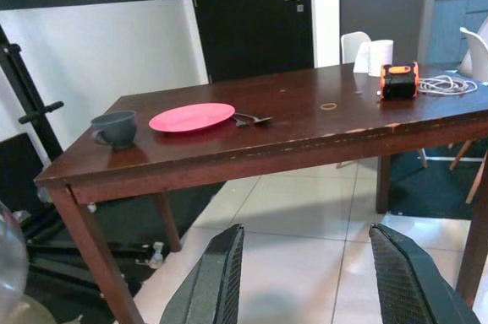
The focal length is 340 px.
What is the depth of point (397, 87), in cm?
79.3
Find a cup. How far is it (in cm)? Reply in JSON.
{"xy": [116, 126], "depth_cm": 70.3}
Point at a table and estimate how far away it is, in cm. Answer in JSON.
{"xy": [337, 132], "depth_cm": 66.3}
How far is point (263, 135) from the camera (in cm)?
70.1
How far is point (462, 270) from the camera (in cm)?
99.4
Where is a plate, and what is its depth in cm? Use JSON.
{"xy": [191, 118], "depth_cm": 86.2}
